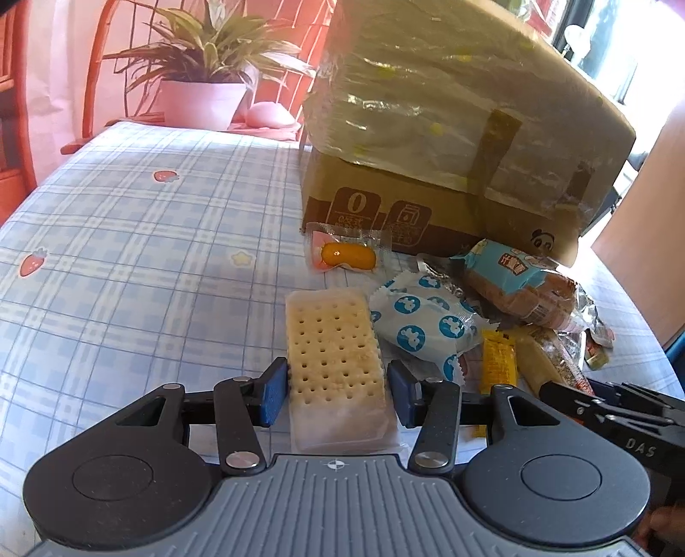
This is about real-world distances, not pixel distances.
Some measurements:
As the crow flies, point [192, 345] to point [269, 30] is 470 millimetres.
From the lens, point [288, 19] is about 353 millimetres away.
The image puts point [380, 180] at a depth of 215 millimetres.
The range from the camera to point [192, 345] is 164 millimetres.
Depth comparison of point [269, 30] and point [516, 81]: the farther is point [269, 30].
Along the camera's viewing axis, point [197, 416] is 84 millimetres out.
